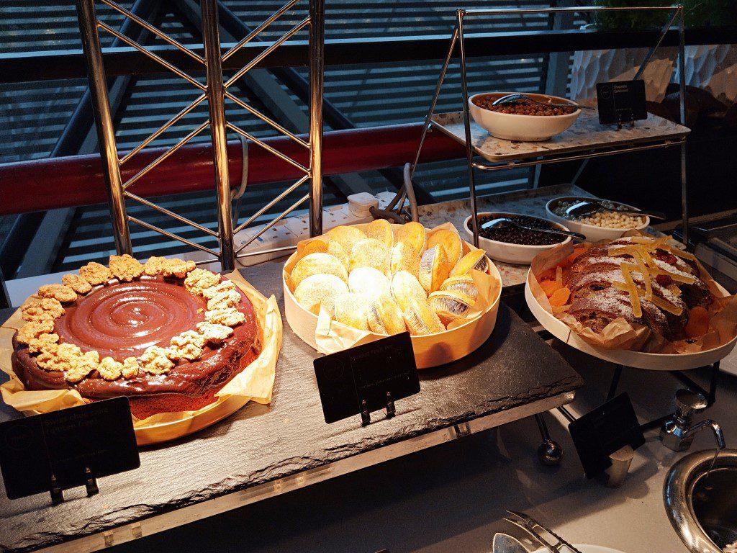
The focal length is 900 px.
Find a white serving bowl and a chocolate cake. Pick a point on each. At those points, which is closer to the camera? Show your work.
White serving bowl: at (521, 122), depth ~ 121.2 cm
Chocolate cake: at (136, 335), depth ~ 97.2 cm
Comparison: 97.2 < 121.2
Answer: chocolate cake
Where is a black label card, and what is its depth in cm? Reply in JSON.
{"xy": [366, 376], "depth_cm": 93.0}
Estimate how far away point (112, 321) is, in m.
0.993
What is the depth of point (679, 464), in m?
1.117
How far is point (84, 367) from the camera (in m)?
0.914
